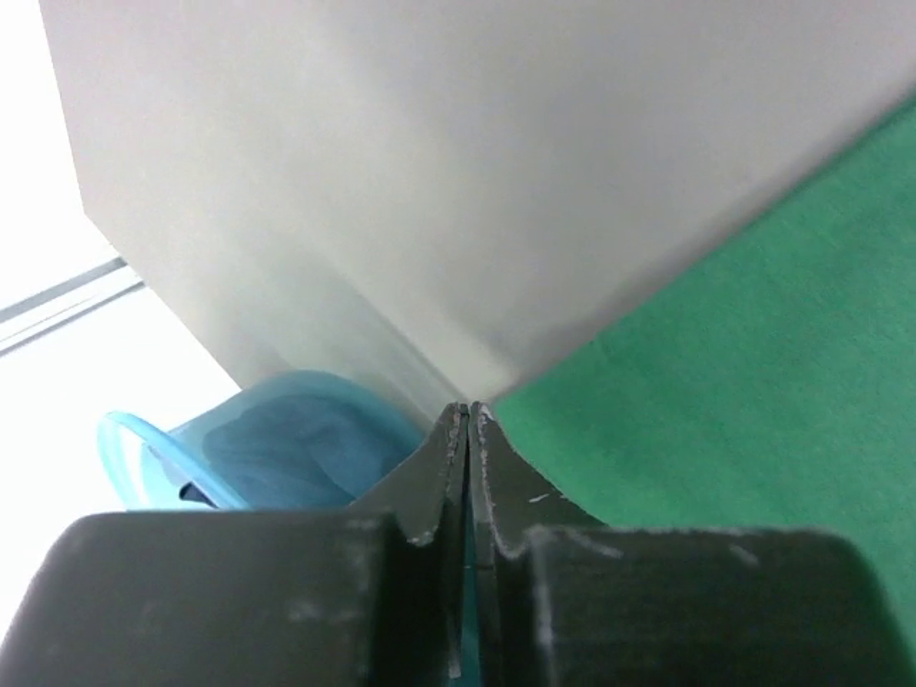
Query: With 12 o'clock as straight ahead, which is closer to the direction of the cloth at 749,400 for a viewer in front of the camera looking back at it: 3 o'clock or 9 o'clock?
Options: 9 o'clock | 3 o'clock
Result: 9 o'clock
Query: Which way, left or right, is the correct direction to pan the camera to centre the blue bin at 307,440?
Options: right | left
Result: left
